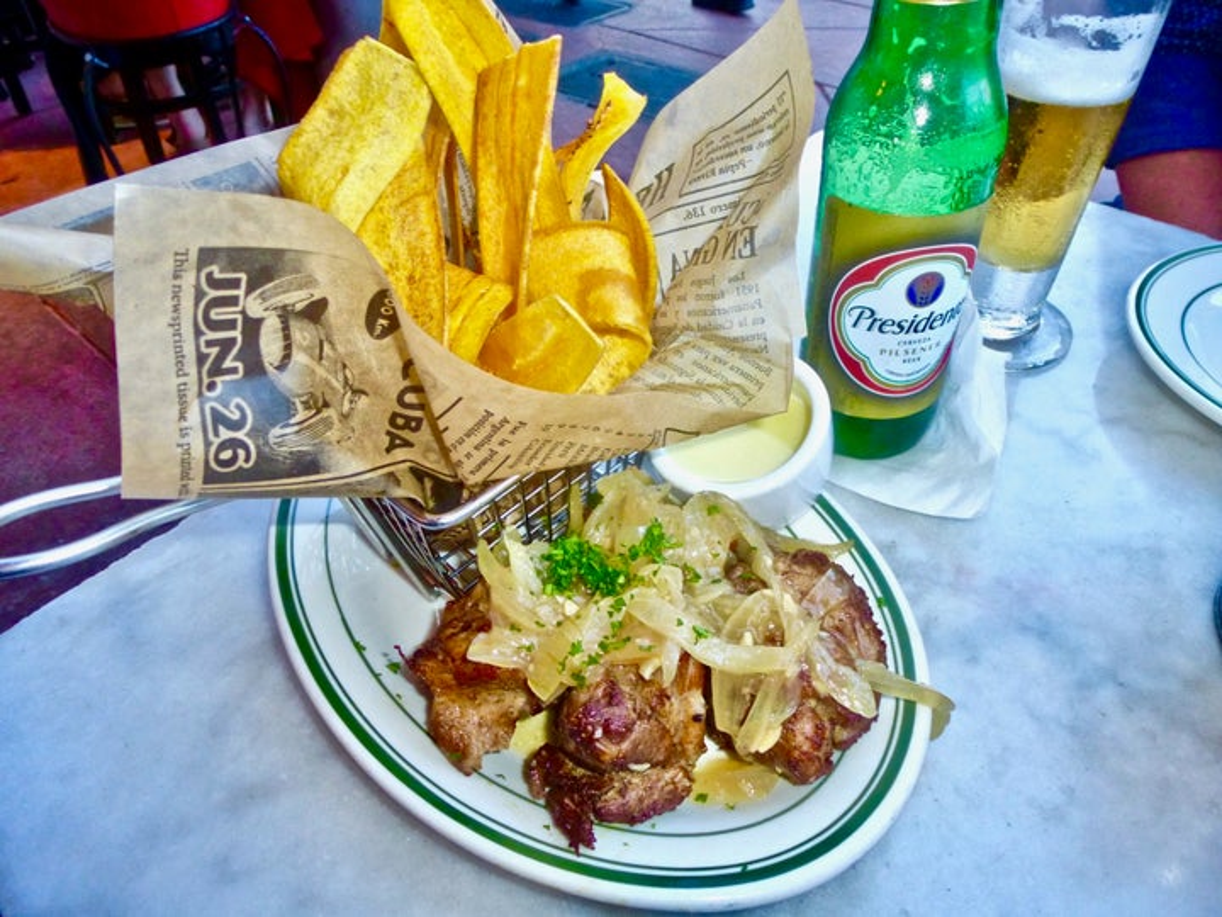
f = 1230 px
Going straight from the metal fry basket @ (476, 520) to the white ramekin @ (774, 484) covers 12.1 cm.
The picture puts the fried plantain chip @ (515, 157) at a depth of 46.9 cm.
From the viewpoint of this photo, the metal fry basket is 45.5 cm away.
